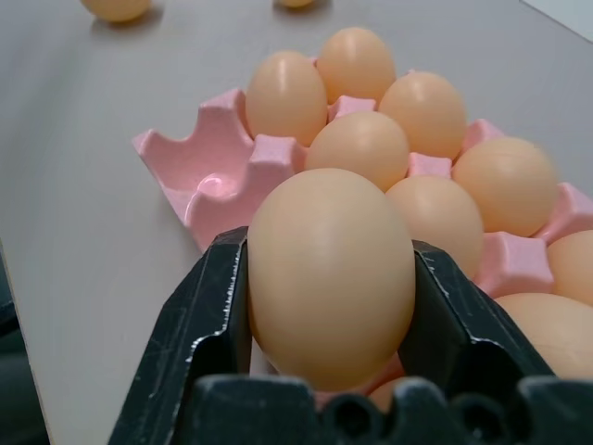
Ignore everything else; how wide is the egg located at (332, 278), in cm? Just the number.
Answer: 3
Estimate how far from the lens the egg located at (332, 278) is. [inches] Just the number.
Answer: 3
